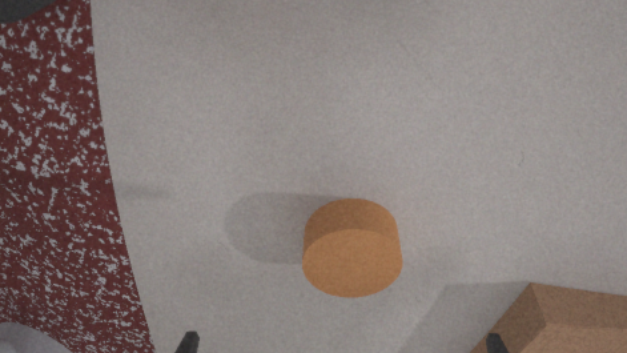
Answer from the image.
Measured from the camera, pixel 515,163 is 13 centimetres away.
Of pixel 369,61 and pixel 260,253, the one sitting further away is pixel 260,253.
From the lens, pixel 426,79 is about 12 centimetres away.
Comparing pixel 4,21 and pixel 463,239, the more distant object is pixel 463,239.
The cap @ 352,248 sits 14 centimetres from the camera.
A string stretched from pixel 463,239 to the cap @ 352,248 would measure 5 centimetres.
